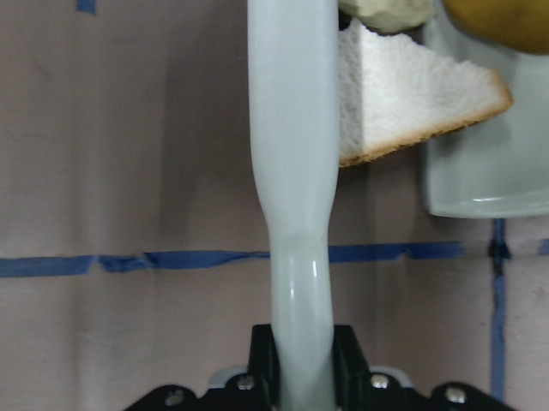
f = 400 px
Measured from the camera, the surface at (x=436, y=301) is 9.3 in away.
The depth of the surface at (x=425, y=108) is 7.7 in.
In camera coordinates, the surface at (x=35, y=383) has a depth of 8.3 in.
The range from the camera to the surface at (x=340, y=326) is 6.2 in.
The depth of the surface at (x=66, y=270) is 8.3 in.
